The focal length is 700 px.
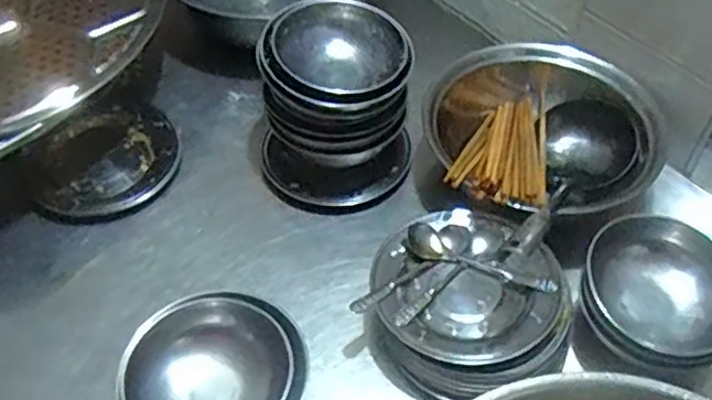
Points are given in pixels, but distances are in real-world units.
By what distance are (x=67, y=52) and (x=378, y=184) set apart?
0.393 metres

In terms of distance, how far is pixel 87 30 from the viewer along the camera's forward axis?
831 millimetres

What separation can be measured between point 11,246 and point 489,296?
0.534 meters

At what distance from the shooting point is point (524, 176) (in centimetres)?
74.3

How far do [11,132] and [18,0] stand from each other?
0.838ft

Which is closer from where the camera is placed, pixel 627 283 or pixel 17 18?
pixel 627 283

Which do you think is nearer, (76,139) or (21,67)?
(21,67)

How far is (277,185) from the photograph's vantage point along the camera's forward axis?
2.741ft

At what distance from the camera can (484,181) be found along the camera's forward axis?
2.332 feet

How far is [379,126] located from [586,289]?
0.286m

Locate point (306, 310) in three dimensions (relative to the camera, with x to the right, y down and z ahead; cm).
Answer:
(-5.2, 11.7, 74.1)

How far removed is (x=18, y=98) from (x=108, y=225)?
16.9 cm

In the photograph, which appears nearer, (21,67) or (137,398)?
(137,398)

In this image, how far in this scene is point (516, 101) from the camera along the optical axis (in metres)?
0.887

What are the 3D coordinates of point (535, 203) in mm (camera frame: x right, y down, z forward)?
(182, 3, 707)

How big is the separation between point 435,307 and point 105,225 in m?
0.397

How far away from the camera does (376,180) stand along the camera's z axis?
0.840 metres

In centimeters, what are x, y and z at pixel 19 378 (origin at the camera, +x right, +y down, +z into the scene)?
(-33.7, 17.9, 70.3)

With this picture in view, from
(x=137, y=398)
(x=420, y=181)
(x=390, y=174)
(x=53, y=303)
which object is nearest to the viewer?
(x=137, y=398)

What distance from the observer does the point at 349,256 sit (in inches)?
30.69

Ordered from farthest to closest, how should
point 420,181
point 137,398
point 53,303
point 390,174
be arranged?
1. point 420,181
2. point 390,174
3. point 53,303
4. point 137,398

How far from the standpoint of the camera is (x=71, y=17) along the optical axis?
2.865 ft

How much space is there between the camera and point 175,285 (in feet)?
2.491
